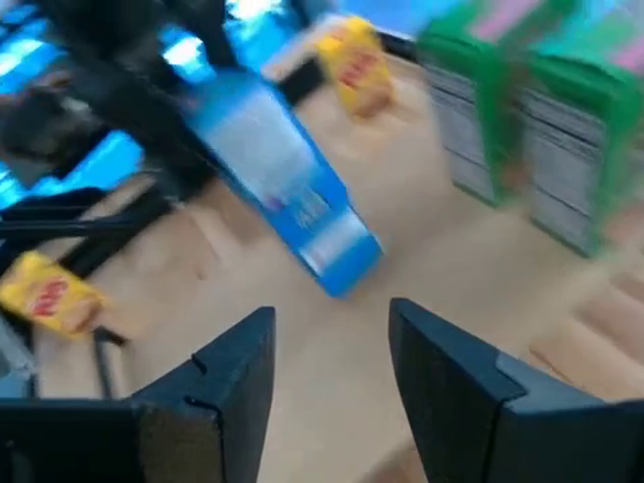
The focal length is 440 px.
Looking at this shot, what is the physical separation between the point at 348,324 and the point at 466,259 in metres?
0.086

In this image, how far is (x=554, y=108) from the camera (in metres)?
0.195

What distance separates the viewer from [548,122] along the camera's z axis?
0.204 metres

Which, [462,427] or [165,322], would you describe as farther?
[165,322]

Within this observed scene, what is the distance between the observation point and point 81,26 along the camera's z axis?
8.03 inches

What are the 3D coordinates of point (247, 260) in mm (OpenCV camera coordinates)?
(-63, 16, 358)

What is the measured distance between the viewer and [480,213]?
30.0cm

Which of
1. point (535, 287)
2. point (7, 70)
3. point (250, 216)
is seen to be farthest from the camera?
point (7, 70)

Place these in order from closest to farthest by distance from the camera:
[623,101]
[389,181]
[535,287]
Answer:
[623,101] < [535,287] < [389,181]

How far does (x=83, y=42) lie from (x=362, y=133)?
1.492 feet

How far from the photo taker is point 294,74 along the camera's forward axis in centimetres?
76.0

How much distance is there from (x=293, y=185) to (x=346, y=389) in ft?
0.420

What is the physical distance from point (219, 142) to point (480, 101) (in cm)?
13.5

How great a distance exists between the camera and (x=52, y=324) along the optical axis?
1.870 feet

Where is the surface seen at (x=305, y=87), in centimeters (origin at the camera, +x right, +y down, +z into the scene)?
(-3.1, -26.6, 75.2)

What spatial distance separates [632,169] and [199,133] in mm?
200

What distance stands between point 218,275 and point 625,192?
0.278m

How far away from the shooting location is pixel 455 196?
1.036 feet

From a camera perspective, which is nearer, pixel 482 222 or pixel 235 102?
pixel 235 102

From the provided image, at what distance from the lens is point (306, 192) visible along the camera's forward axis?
228 millimetres

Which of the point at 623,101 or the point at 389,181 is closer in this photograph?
the point at 623,101

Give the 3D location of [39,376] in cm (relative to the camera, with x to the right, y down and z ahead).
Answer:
(-40.7, 19.5, 59.0)

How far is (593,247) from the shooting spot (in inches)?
9.65
